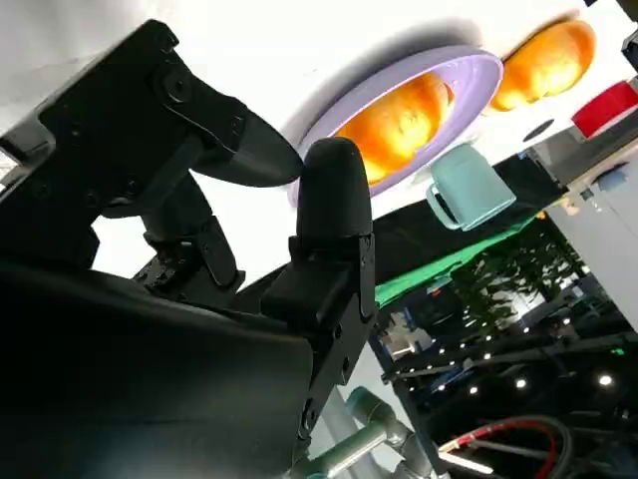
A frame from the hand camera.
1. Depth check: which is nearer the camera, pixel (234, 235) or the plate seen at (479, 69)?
The plate seen at (479, 69).
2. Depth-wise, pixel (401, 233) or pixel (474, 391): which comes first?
Pixel (401, 233).
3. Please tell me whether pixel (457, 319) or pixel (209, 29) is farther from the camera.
Pixel (457, 319).
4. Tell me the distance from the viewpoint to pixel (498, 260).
146.3 inches.
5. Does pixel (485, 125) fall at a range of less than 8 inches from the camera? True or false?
False.
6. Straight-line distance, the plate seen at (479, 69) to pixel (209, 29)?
8.7 inches.
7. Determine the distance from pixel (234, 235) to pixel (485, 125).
13.4 inches.
